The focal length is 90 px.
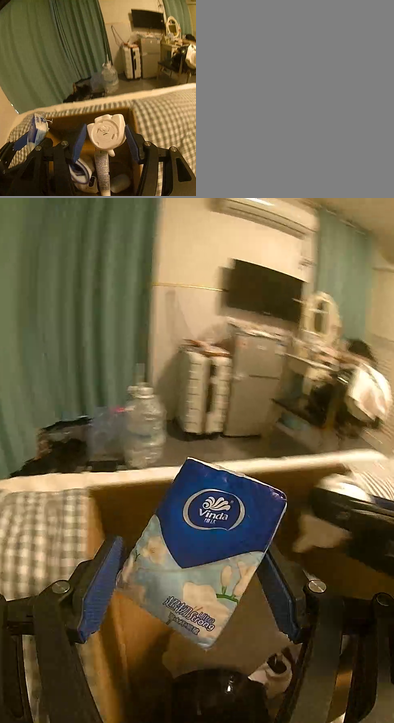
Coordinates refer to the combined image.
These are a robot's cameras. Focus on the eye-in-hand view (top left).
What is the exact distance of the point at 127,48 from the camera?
1337 mm

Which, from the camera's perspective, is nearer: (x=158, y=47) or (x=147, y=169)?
(x=147, y=169)

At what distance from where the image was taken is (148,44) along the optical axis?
4.105 feet

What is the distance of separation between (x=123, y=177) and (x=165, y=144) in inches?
5.24

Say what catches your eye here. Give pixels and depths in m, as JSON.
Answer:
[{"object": "white figurine", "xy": [106, 133], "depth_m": 0.110}, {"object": "tube", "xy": [102, 170], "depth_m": 0.149}, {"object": "open cardboard box", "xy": [91, 119], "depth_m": 0.187}]

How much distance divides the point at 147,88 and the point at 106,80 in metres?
0.714

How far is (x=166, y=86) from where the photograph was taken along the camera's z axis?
1309mm

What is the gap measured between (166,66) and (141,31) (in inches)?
39.24

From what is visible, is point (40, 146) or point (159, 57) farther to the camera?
point (159, 57)

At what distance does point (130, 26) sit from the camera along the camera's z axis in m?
1.383

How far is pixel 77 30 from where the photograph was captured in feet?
4.757

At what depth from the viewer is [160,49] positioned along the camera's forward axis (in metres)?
1.268

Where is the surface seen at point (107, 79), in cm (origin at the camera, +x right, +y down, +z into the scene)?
(15.9, -30.0, 148.7)

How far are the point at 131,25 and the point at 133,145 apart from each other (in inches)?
82.14

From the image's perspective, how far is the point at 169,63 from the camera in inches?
42.42

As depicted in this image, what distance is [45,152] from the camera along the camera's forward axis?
2.48 inches

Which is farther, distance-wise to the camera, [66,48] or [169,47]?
[66,48]

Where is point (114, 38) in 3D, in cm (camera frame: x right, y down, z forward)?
(31.1, -122.4, 161.0)
